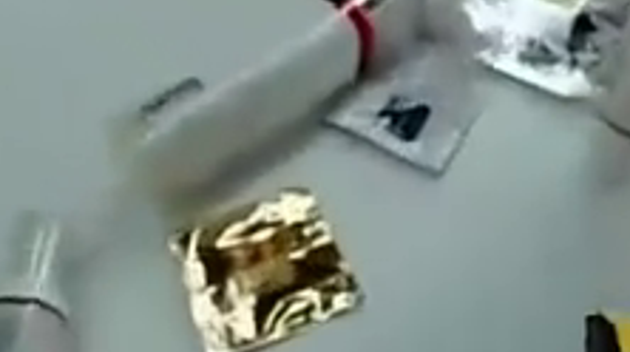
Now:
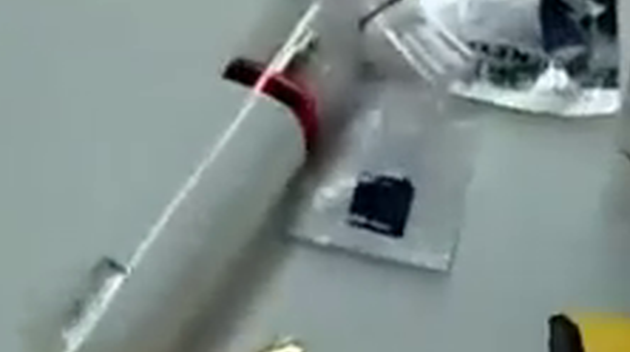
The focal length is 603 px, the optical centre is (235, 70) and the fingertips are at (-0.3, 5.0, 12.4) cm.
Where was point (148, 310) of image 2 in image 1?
[208, 133]
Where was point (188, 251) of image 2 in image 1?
[250, 96]
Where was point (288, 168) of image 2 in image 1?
[339, 79]
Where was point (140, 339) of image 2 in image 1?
[192, 152]
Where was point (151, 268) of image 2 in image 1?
[222, 103]
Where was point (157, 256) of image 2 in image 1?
[230, 96]
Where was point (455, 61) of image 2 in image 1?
[491, 33]
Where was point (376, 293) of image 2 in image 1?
[381, 176]
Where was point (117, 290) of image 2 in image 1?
[192, 109]
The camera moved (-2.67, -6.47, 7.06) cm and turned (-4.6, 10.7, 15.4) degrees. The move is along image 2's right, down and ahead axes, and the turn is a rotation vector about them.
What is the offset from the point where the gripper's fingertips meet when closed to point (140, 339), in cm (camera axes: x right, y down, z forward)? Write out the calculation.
In image 1: (192, 152)
Lens distortion: too large to triangulate
Depth by eye ≈ 17.7 cm
Right of the camera ≈ -3.0 cm
Down from the camera ≈ 8.6 cm
Offset = (right, down, depth) − fingertips = (-3.0, 8.6, 17.7) − (-0.3, 5.0, 12.4) = (-2.7, 3.6, 5.3) cm
Between the fingers? no
